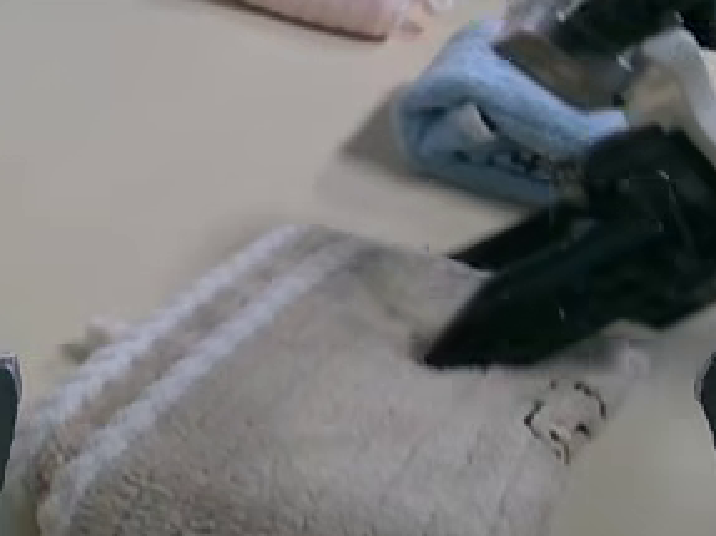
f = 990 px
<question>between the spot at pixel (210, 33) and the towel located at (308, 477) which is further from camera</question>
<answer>The spot at pixel (210, 33).</answer>
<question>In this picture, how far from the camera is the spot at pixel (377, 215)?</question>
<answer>412 mm.</answer>
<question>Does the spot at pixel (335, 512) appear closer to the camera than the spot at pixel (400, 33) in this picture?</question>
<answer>Yep.</answer>
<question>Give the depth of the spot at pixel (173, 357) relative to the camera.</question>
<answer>256 mm.</answer>
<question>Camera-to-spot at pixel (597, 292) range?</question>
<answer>294 mm.</answer>
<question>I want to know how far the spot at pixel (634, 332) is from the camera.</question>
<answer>368 mm.</answer>
